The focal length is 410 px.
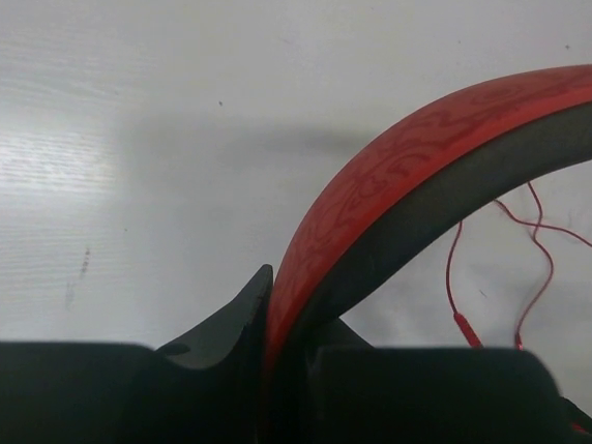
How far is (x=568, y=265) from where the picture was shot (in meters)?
0.521

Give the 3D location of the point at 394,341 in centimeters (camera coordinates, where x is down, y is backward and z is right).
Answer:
(12.7, -43.3, 10.6)

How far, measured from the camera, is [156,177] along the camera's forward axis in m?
0.321

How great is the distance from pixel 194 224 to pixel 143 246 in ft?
0.143

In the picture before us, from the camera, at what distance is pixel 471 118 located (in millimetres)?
71

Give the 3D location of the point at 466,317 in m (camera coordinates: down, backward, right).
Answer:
(0.110, -0.467, 0.197)

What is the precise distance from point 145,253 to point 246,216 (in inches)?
3.45

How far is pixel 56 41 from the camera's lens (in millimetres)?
284

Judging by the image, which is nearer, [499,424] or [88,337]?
[499,424]

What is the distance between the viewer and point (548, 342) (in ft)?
1.735

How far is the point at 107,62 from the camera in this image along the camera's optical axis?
0.974ft

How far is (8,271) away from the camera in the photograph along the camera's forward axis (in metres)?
0.292

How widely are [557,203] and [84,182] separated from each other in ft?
1.705

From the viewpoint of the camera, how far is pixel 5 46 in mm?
273

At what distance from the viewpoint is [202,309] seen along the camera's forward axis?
0.349 metres

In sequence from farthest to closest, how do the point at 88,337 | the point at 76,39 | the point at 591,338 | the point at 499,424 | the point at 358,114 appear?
the point at 591,338
the point at 358,114
the point at 88,337
the point at 76,39
the point at 499,424

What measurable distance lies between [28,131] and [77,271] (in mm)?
106

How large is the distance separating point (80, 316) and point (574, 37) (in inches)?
23.33

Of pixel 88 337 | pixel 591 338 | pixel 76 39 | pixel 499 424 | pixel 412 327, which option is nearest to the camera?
pixel 499 424

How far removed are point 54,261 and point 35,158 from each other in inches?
2.98

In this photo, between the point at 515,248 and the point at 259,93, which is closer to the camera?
the point at 259,93

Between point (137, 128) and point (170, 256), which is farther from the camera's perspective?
point (170, 256)

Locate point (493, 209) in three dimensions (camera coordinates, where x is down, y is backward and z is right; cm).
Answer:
(-1.4, -45.9, 22.4)
